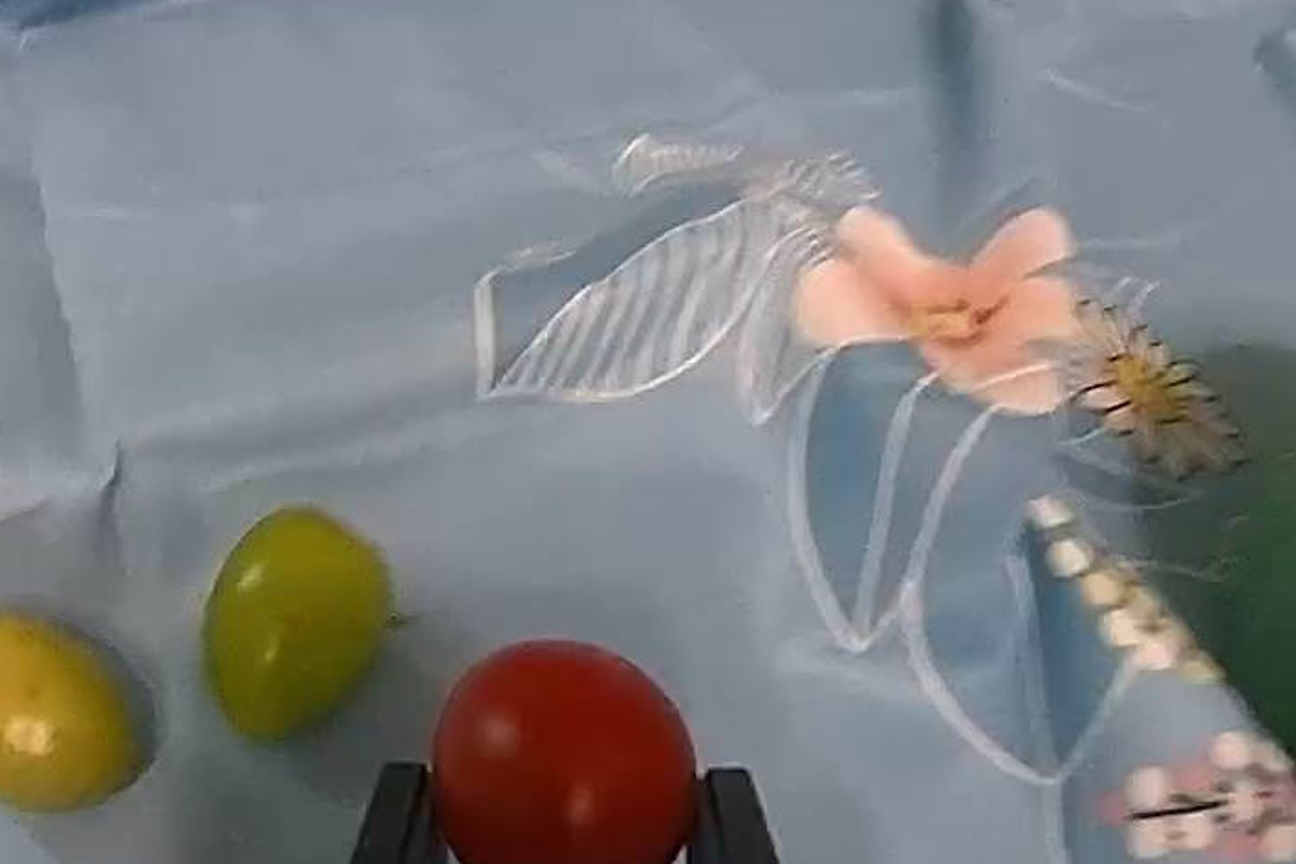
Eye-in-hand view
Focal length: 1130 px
After swapping the oval fruit located at (297, 615) with the red tomato located at (561, 756), is the red tomato located at (561, 756) on the left or right side of the oval fruit located at (297, 615), as seen by the camera?
=> Left.
For an observer way out past the red tomato located at (561, 756) and the oval fruit located at (297, 615), facing the camera, which would be the background object, the oval fruit located at (297, 615) or the red tomato located at (561, 756)?
=> The red tomato.
Suppose a lens blur is added that grows stronger with distance from the camera. Which of the red tomato located at (561, 756) or the oval fruit located at (297, 615) would be more blurred?
=> The oval fruit.
If you traced a finger across the picture starting from its right side, would it hit the red tomato located at (561, 756) after the oval fruit located at (297, 615)?
=> No.
